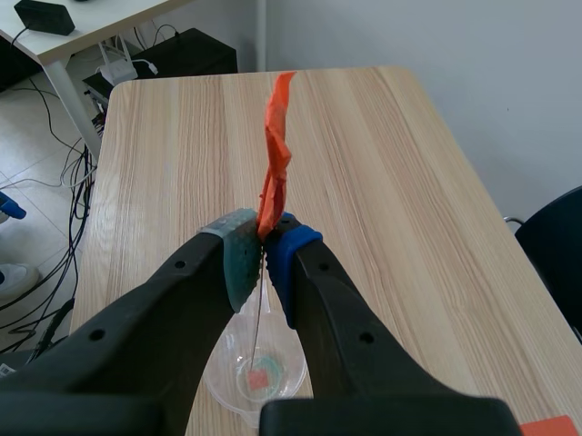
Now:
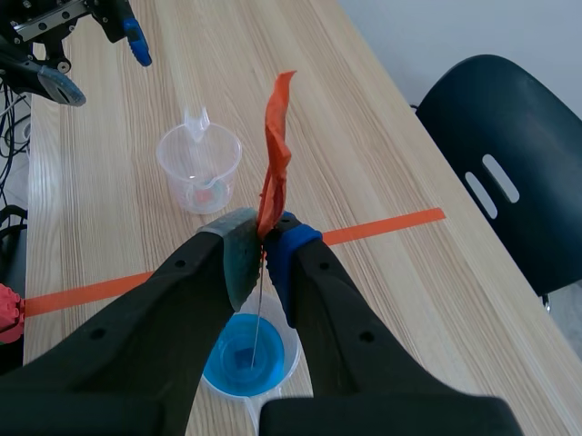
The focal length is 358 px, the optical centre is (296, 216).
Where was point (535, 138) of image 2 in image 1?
out of view
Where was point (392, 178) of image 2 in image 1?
[497, 361]
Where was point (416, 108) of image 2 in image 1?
[520, 223]
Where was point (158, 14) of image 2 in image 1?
[227, 119]
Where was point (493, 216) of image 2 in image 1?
out of view
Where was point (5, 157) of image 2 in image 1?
[81, 220]
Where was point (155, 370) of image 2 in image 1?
on the gripper
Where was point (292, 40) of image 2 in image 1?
[373, 149]
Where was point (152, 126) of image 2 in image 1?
hidden
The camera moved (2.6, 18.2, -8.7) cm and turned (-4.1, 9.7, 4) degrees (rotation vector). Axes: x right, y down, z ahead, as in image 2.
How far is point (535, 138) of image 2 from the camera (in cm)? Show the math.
In image 1: out of view, so can't triangulate
Depth: about 60.7 cm
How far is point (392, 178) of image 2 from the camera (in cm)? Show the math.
In image 1: (497, 361)
Lens distortion: small
With the camera's turn undone = (497, 361) rotated by (4.1, -9.7, -4) degrees = (428, 312)
Shift in y = 312 - 178 = 134 px
Pixels from centre = 312 - 216 = 96 px
Depth = (focal length * move down - pixels from centre * move ahead) / shift = (358 * 18.2 - 96 * (-8.7)) / 134 = (6515.6 - (-835.2)) / 134 = 7350.8 / 134 = 54.9 cm
